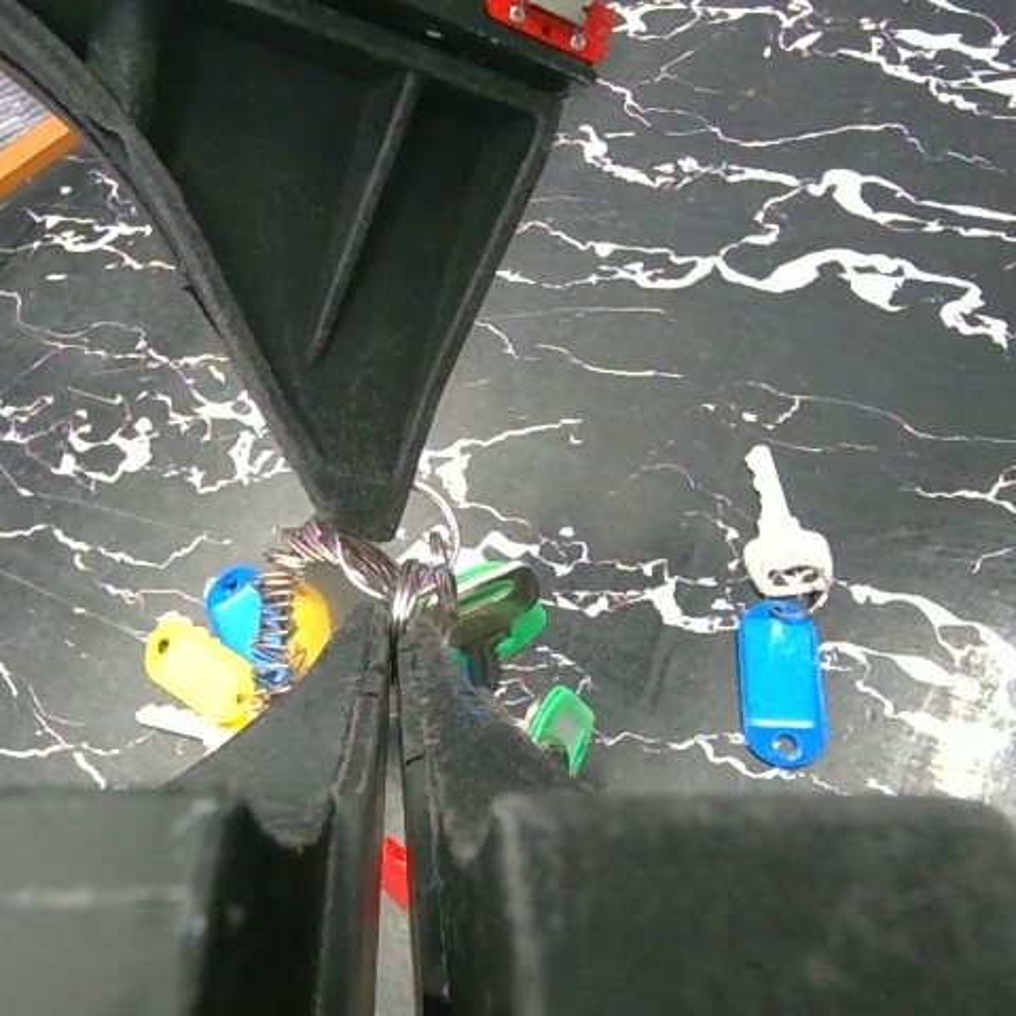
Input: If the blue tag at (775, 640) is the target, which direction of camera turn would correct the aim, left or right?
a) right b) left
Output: a)
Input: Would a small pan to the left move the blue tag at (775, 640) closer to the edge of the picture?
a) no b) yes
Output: b)
